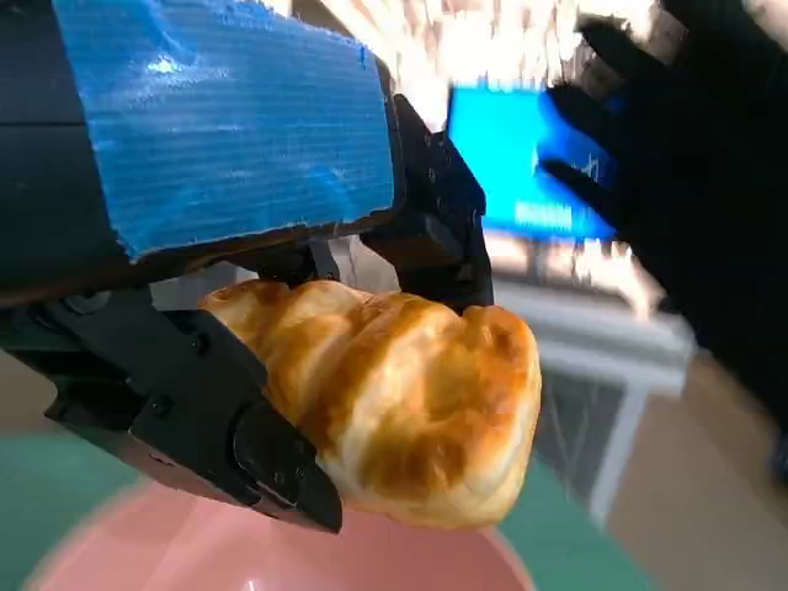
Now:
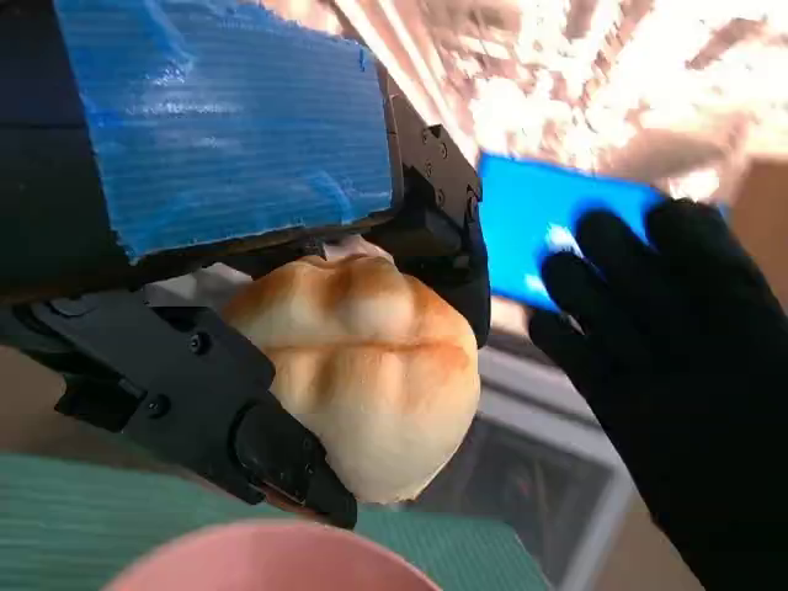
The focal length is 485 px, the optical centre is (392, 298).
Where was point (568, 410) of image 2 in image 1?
[574, 336]
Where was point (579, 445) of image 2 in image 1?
[589, 369]
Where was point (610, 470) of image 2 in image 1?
[622, 391]
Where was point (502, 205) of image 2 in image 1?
[481, 138]
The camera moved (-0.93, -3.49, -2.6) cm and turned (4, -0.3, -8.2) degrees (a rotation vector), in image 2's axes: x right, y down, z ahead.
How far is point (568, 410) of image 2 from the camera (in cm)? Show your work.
Match in image 1: (574, 336)
Lens distortion: small
Without the rotation = (574, 336) rotated by (-4, 0.3, 8.2) degrees = (569, 396)
Disparity in y = 396 − 410 = -14 px
Pixels from centre = 396 − 298 = 98 px
Depth = (focal length × move down − pixels from centre × move ahead) / disparity = (485 × (-3.49) − 98 × (-2.6)) / (-14) = (-1692.65 − (-254.8)) / (-14) = -1437.85 / (-14) = 102.7 cm
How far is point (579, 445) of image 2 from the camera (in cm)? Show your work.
Match in image 1: (589, 369)
Lens distortion: small
Without the rotation = (589, 369) rotated by (-4, 0.3, 8.2) degrees = (580, 432)
Disparity in y = 432 − 445 = -13 px
Pixels from centre = 432 − 298 = 134 px
Depth = (focal length × move down − pixels from centre × move ahead) / disparity = (485 × (-3.49) − 134 × (-2.6)) / (-13) = (-1692.65 − (-348.4)) / (-13) = -1344.25 / (-13) = 103.4 cm
